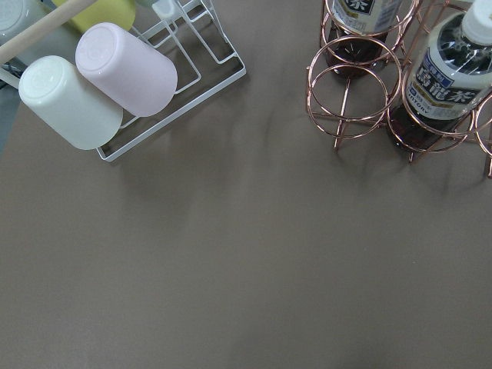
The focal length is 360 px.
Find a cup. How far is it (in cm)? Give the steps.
Pixel: (72, 107)
Edge pixels: (49, 126), (88, 82)
Apparent size = sqrt((88 - 49)^2 + (126 - 82)^2) = 59 px
True size ≈ 6.2 cm
Distance = focal length * true size / apparent size = 360 * 6.2 / 59 = 37.8 cm
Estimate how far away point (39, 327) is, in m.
0.468
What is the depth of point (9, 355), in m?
0.469
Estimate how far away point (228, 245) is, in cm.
44.8
